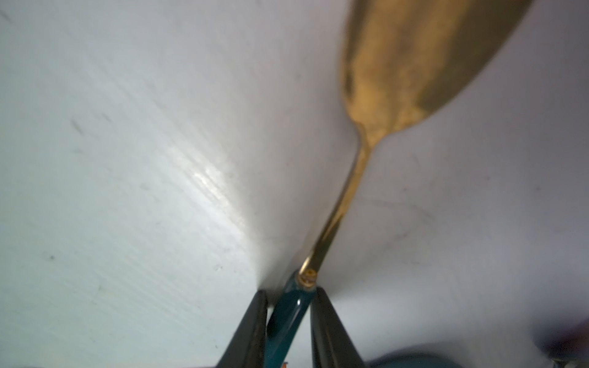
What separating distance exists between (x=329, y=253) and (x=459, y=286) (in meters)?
0.063

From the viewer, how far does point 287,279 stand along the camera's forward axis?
0.287 ft

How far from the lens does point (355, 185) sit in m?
0.066

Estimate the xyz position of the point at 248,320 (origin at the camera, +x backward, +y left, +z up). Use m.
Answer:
(-0.074, 0.016, -0.047)

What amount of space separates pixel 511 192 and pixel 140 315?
0.158 metres

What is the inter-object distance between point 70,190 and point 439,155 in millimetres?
114

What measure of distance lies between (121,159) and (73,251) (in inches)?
1.88

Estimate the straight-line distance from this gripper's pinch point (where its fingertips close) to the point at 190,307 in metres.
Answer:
0.047

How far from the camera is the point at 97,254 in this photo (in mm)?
78

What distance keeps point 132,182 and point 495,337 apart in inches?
7.34

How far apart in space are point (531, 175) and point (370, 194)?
0.167 feet

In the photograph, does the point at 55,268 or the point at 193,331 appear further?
the point at 193,331

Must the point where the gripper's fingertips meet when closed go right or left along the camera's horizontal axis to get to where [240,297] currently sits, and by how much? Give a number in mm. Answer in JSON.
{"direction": "left", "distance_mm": 24}

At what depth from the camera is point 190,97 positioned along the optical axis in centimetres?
5.2

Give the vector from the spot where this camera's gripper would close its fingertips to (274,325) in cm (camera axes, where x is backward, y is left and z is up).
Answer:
(0.0, 0.8, -1.2)

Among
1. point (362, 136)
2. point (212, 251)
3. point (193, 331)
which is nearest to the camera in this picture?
point (362, 136)

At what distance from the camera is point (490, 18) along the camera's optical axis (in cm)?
4.7

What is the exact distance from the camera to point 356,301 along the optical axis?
9.6 centimetres

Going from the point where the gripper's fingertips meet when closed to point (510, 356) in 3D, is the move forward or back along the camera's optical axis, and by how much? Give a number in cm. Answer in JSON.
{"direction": "forward", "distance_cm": 2.9}

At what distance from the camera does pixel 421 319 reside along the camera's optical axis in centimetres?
10.3

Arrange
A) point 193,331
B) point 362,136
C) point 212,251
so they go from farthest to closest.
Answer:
point 193,331 > point 212,251 > point 362,136

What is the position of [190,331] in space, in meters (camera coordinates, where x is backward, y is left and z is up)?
(-0.105, 0.052, -0.071)

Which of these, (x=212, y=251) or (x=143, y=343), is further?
(x=143, y=343)

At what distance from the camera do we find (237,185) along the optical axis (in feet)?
0.213

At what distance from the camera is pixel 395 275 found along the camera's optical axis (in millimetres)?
87

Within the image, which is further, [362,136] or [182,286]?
[182,286]

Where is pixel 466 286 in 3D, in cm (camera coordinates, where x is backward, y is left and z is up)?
(-9.1, -7.7, -4.4)
